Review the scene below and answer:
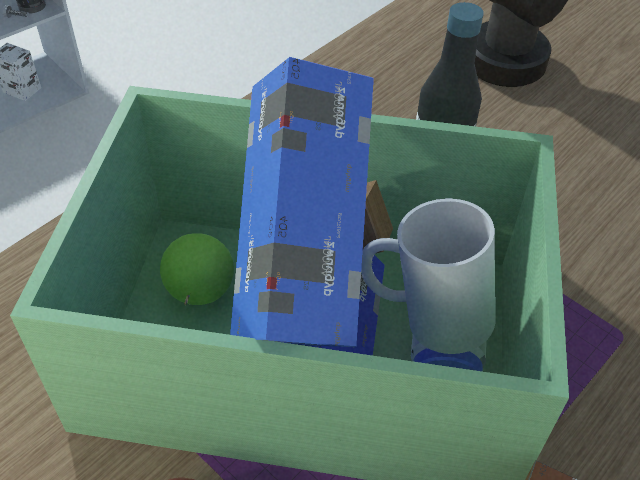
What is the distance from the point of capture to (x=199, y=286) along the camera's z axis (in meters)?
0.704

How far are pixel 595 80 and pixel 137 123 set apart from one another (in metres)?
0.614

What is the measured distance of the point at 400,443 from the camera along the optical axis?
1.909 ft

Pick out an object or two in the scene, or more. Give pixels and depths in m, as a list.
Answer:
- mug (443,290): 0.581 m

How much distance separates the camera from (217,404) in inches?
22.88

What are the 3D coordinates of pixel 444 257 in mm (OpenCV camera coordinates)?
(106, 15, 656)

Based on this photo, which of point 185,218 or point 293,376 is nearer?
point 293,376

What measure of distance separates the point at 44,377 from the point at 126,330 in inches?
4.43

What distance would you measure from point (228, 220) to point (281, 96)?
0.937ft

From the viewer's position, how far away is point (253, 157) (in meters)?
0.575

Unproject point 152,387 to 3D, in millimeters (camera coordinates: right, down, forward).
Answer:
(-125, 110, 577)

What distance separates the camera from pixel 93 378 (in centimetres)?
58.1

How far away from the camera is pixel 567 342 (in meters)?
0.732

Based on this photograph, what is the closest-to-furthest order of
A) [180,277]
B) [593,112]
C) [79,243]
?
[79,243]
[180,277]
[593,112]

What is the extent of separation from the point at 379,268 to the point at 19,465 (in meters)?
0.354

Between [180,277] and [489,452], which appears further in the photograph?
[180,277]

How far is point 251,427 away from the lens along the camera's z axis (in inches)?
23.64

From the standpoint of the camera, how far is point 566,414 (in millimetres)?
685
